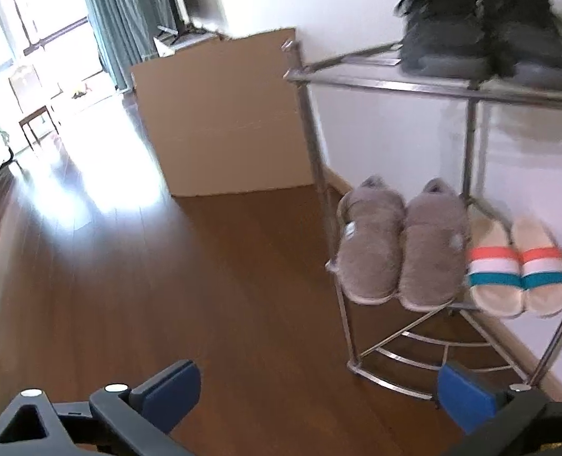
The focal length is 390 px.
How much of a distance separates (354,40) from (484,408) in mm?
1205

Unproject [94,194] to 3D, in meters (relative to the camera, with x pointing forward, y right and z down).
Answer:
(2.334, -1.191, -0.239)

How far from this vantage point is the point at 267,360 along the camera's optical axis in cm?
116.8

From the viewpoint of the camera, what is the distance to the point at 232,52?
1.534 m

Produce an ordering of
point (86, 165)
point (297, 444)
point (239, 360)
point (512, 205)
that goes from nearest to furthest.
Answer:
point (512, 205) < point (297, 444) < point (239, 360) < point (86, 165)

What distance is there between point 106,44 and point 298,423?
170.50 inches

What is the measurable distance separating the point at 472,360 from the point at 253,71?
53.32 inches

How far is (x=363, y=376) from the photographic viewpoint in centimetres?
100.2

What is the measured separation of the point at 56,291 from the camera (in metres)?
1.699

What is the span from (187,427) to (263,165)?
118.8 centimetres

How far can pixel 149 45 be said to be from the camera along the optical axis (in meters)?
3.665

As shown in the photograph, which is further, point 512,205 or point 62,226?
point 62,226

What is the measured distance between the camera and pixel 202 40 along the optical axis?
2378 mm

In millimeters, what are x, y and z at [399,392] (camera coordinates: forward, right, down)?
(980, 321, 447)

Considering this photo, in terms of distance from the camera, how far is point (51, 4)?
140.79 inches

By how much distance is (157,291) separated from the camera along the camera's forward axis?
4.980ft

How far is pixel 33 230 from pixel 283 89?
185.2cm

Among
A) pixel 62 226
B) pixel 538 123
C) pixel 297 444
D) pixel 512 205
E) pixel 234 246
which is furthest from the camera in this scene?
pixel 62 226

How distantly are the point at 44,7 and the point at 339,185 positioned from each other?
4.391m

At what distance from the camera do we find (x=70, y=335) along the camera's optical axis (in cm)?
145.1

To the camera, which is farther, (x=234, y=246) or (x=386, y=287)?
(x=234, y=246)

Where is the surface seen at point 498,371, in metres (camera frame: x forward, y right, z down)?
(0.919, 0.597, 0.387)

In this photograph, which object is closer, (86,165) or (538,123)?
(538,123)
